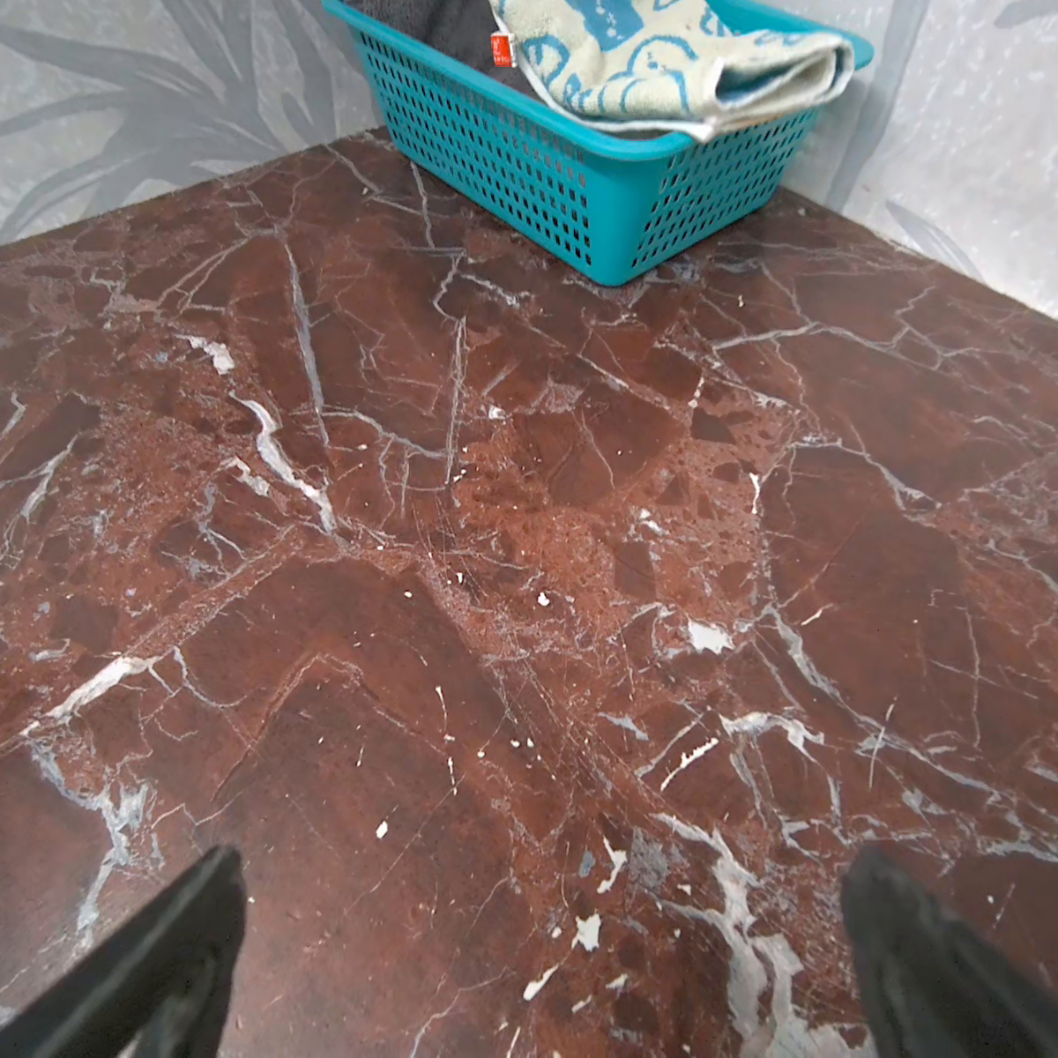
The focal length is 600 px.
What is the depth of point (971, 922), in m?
0.21
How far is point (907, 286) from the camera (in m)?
0.44
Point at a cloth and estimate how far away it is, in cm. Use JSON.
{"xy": [631, 63], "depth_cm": 37.0}
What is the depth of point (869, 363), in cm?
38.8
